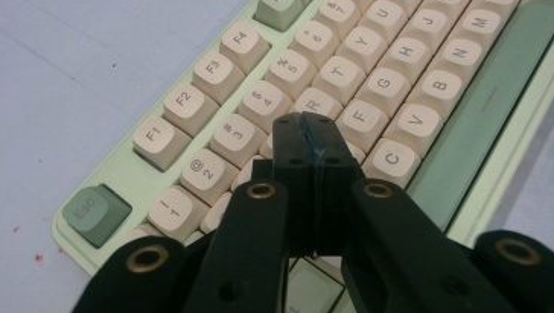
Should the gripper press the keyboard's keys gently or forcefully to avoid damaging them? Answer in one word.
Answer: Gently
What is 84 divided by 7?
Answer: 84 divided by 7 is 12.
distance from camera to pixel (23, 43)?
Answer: 23.9 centimetres.
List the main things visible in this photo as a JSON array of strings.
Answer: ["keyboard", "black gripper", "pale tabletop"]
How far does the camera sit from the keyboard seen at (419, 64)?
Answer: 13.7 centimetres.
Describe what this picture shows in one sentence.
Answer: A black robotic gripper is held over a pale green keyboard with cream and green keys, resting on a light surface.
Give the depth of pixel (15, 310) relative to the camera.
Answer: 15.2 centimetres.
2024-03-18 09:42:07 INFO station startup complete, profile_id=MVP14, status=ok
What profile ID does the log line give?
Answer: The profile ID is MVP14.
